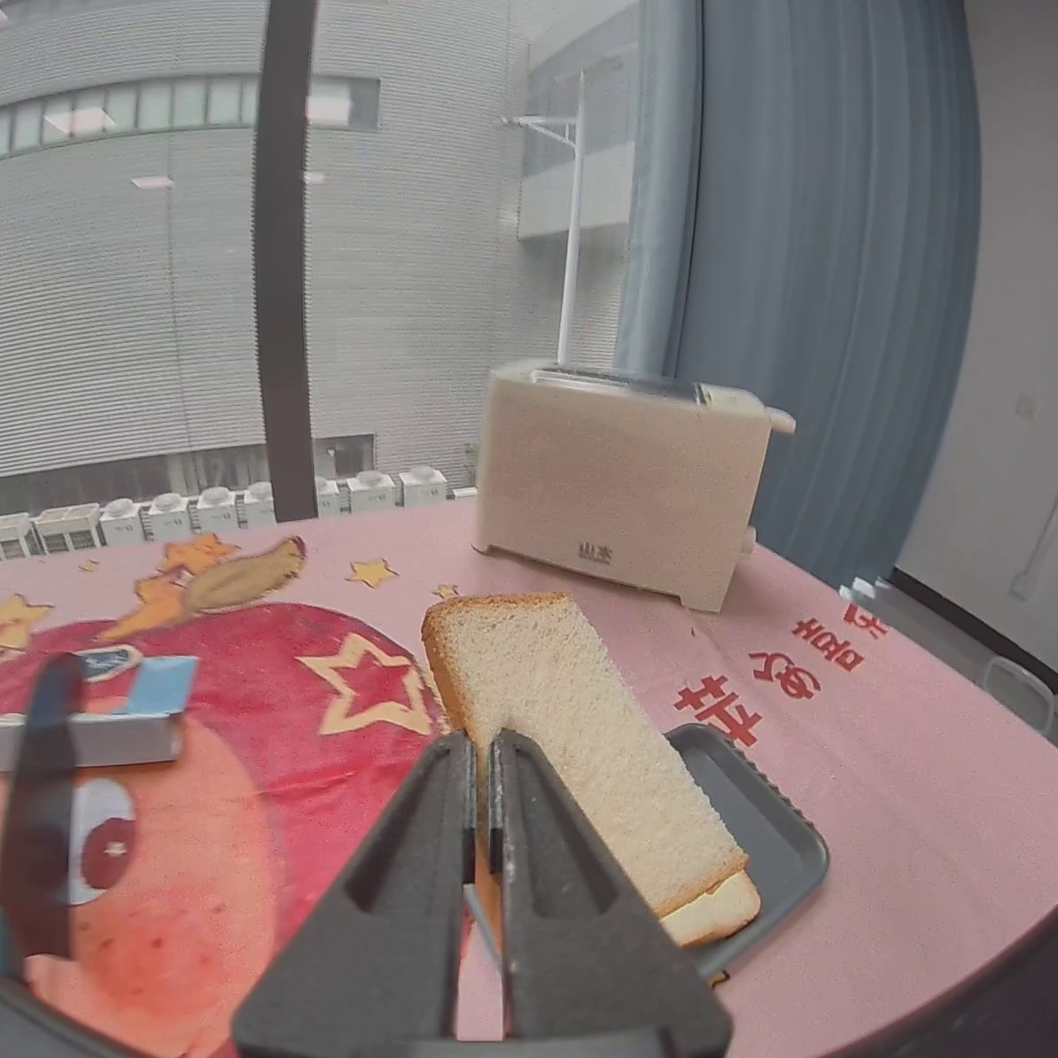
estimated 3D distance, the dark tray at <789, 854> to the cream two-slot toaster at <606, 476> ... 27 cm.
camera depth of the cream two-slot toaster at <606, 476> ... 35 cm.
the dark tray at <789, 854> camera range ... 15 cm.
